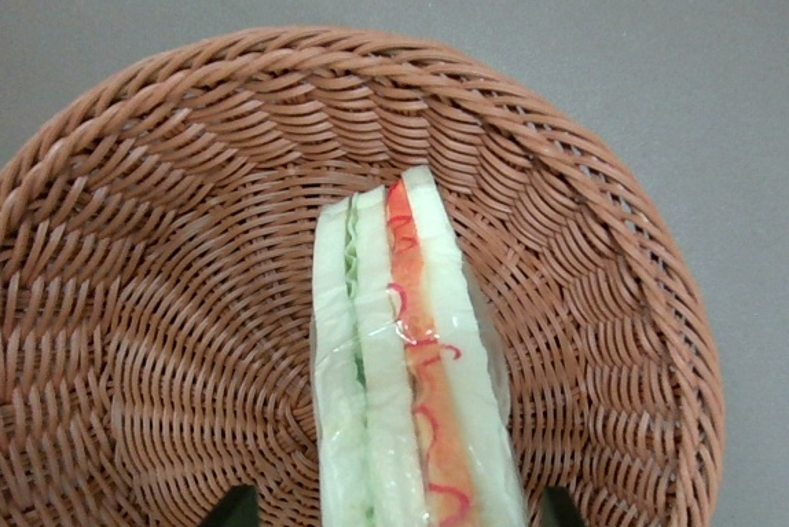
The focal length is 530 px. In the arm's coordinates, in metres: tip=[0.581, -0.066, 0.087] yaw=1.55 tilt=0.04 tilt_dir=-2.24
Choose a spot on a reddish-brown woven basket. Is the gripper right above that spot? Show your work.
Reddish-brown woven basket: at (160, 205)
Going straight down, the gripper lands at: (404, 500)
Error right in the image ≈ -0.104 m
Error up in the image ≈ 0.095 m
Image right, in the arm's axes = (cos(yaw), sin(yaw)) = (cos(1.55), sin(1.55)) = (0.021, 1.000)
Image up, in the arm's axes = (-sin(yaw), cos(yaw)) = (-1.000, 0.021)
Move = error right × image right + error up × image up = -0.104 × (0.021, 1.000) + 0.095 × (-1.000, 0.021) = (-0.097, -0.102) m
Target = tip + move = (0.581, -0.066) + (-0.097, -0.102) = (0.484, -0.168) m
Length of the move = √((-0.097)² + (-0.102)²) = 0.141 m
Lined up (within 0.02 m)? 0.141 ≥ 0.02, so no
